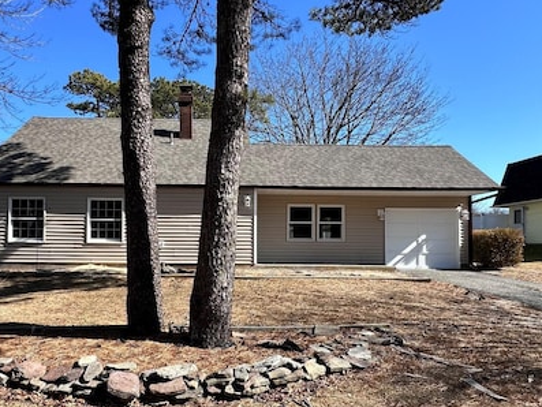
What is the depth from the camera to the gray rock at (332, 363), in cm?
437.9
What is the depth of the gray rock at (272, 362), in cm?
419.9
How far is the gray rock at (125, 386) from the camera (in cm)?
372.5
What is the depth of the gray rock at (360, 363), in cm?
452.3
